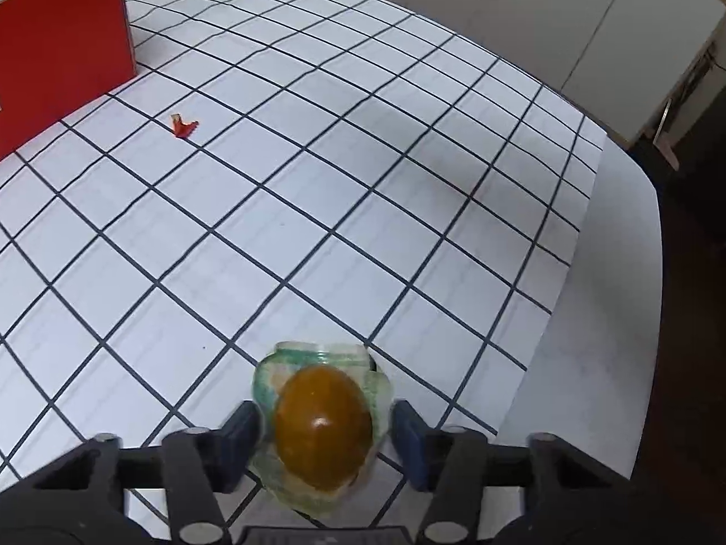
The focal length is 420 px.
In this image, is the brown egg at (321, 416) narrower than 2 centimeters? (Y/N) N
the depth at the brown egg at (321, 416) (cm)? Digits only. 12.2
